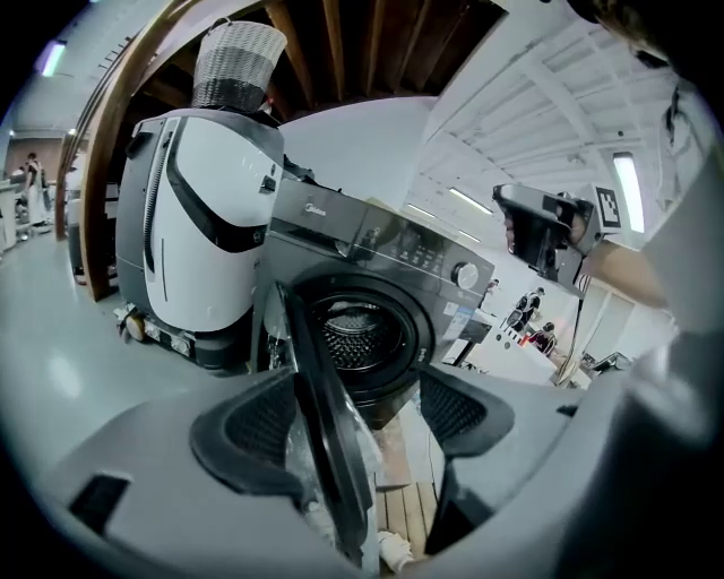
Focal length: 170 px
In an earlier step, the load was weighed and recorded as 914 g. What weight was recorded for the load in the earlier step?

The recorded weight of the load was 914 g.

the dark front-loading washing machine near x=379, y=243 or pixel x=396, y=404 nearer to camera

dark front-loading washing machine near x=379, y=243

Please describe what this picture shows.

A wide-angle view shows a gripper at the open door of a dark front-loading washing machine, beside a large white and grey machine with a woven basket on top, in a bright indoor workspace with people in the background.

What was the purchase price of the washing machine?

The purchase price cannot be determined from the photo.

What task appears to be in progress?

Opening or closing a washing machine door

